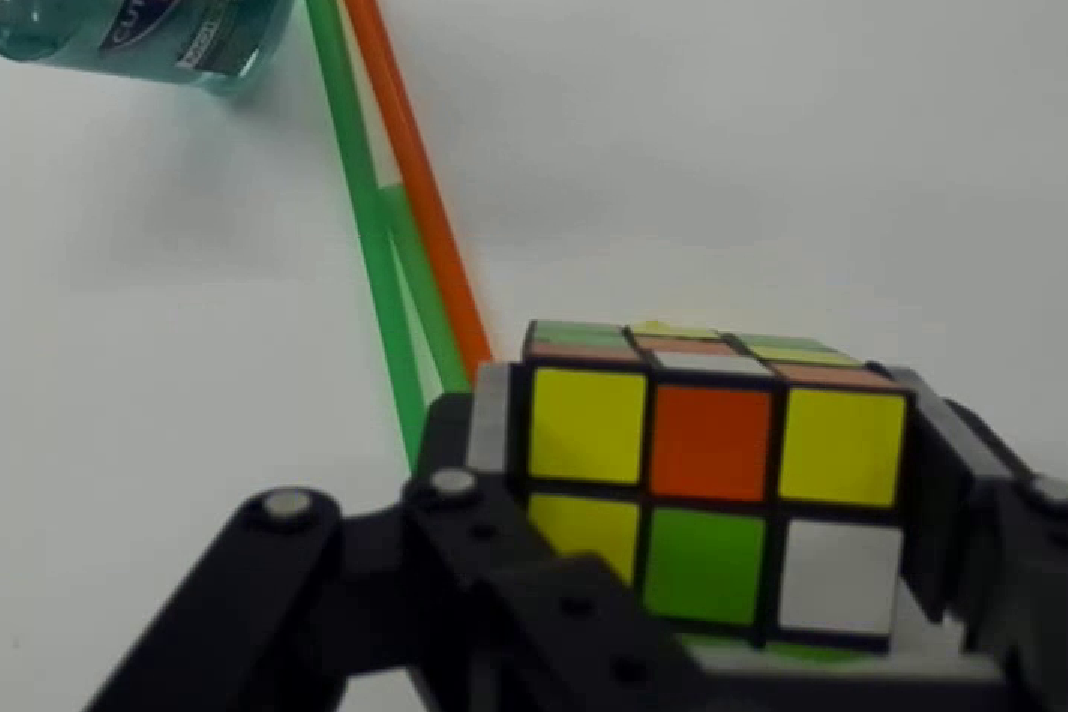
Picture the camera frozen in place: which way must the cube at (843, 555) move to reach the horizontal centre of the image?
left
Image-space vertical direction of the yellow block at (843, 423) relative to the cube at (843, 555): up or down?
up
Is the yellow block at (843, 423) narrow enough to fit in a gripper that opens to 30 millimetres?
Yes.
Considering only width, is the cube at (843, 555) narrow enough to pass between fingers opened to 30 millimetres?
Yes.
